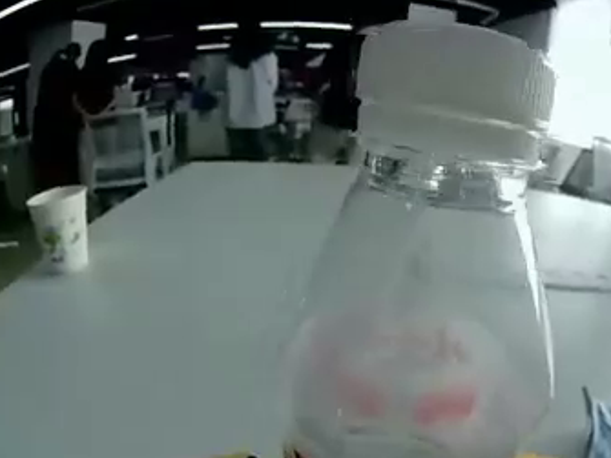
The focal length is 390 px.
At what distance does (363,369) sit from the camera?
5.8cm

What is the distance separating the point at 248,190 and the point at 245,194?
2.3 centimetres

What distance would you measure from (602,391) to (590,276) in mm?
254

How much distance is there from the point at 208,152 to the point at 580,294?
4370mm

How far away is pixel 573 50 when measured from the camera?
300.5 cm

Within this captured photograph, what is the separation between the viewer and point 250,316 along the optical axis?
302 millimetres

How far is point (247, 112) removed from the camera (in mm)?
2534

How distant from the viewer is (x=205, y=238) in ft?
1.52

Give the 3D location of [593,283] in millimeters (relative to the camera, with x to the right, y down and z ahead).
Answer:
(355, 55, 381)

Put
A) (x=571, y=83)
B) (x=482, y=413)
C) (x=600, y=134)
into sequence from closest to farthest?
(x=482, y=413) < (x=600, y=134) < (x=571, y=83)

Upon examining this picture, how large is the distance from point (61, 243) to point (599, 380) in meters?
0.51

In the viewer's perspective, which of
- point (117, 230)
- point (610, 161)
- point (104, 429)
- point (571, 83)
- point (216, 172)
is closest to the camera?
point (104, 429)

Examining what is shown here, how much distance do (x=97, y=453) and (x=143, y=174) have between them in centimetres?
246.9

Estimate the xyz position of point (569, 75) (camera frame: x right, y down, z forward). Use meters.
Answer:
(2.613, -1.738, 3.116)

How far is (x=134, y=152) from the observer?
93.40 inches

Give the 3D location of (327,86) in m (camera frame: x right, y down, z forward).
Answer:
(0.123, -0.974, 2.522)

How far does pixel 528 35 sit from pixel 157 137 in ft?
14.27

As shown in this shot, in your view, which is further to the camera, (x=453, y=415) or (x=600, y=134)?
(x=600, y=134)

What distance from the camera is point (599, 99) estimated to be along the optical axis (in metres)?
2.68

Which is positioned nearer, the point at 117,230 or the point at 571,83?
the point at 117,230

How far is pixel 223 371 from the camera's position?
0.24m

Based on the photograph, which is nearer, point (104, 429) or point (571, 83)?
point (104, 429)

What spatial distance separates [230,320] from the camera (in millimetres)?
295
